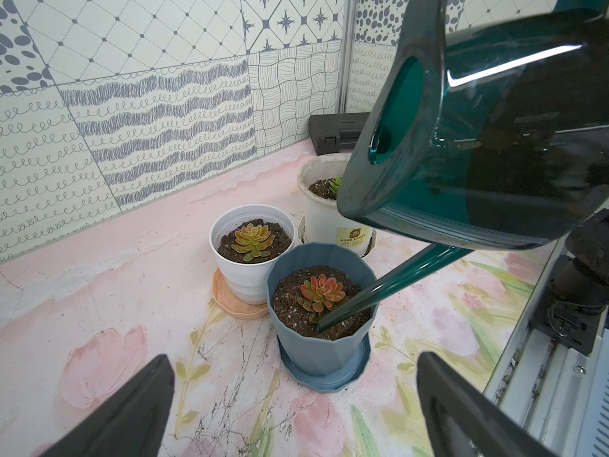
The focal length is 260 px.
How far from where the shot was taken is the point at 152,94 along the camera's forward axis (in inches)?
21.88

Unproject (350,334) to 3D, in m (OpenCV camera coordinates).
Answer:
(0.053, 0.115, 0.305)

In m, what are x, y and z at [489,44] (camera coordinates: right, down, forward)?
(0.098, -0.092, 0.139)

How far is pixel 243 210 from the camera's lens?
43.2 centimetres

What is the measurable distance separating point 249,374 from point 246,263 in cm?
14.4

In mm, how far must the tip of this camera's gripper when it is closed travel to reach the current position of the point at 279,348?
305

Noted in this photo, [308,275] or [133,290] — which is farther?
[133,290]

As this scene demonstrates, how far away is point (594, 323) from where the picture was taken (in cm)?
40.6

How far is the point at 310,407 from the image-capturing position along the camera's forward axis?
33.4 cm

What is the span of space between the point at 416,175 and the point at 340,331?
0.211m

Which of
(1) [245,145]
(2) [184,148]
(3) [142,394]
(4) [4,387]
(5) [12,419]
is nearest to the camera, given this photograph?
(3) [142,394]

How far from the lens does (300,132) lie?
92.3 cm

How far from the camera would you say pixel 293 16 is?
0.700 metres

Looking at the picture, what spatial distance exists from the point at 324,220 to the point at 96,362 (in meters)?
0.394

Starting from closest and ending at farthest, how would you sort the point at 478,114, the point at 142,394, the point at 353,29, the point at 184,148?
the point at 142,394 < the point at 478,114 < the point at 184,148 < the point at 353,29

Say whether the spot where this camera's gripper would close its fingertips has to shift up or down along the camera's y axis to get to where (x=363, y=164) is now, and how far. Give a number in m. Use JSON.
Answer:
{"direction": "up", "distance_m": 0.095}

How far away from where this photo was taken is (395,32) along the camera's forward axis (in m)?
0.759

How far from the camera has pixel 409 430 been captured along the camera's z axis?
0.320 metres

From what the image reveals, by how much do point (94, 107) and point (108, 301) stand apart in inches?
14.27

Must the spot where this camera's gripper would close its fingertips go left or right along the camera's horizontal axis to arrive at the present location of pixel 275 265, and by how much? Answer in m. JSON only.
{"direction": "left", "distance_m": 0.037}

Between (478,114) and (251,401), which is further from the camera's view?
(251,401)

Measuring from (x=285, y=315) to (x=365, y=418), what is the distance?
0.516 ft

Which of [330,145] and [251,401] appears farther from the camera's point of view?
[330,145]

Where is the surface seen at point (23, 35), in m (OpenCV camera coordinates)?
(-0.461, -0.297, 0.394)

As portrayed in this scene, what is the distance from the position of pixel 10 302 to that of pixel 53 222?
0.178 m

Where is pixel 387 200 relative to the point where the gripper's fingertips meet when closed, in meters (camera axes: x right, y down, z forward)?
(0.055, -0.065, 0.066)

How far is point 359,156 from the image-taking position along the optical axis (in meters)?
0.213
